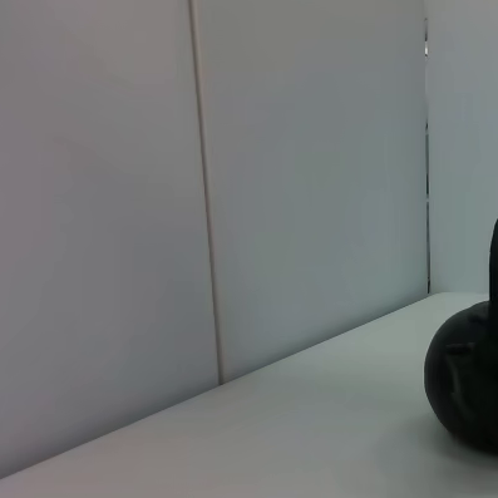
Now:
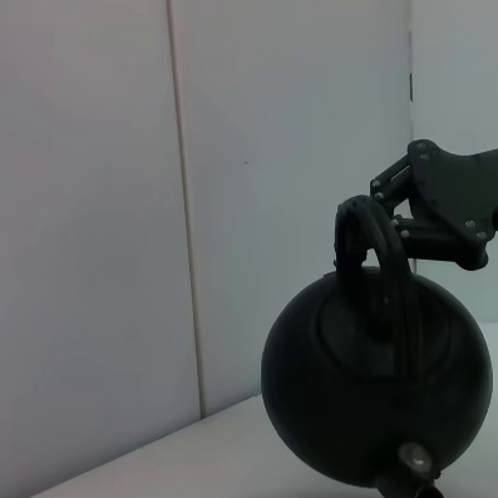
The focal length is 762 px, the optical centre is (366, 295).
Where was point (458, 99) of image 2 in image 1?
[473, 74]
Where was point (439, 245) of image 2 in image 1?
moved
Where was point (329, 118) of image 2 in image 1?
[345, 92]
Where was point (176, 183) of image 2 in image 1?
[195, 155]
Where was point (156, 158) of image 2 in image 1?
[176, 131]
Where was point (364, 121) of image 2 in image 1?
[379, 95]
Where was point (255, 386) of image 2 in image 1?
[270, 356]
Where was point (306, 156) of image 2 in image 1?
[322, 130]
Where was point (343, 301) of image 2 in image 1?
moved
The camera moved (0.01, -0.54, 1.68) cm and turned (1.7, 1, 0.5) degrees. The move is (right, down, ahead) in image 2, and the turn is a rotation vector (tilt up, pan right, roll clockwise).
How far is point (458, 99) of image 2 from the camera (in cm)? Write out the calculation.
Same point in image 1: (473, 74)
Lens distortion: small
With the camera's turn undone = (473, 74) rotated by (-1.7, -1, -0.5) degrees = (457, 98)
Parallax in x = 457 - 458 = -1 px, too small to triangulate
Depth: about 90.6 cm
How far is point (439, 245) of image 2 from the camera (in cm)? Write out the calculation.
Same point in image 1: it moved, so can't triangulate
Depth: about 40.0 cm
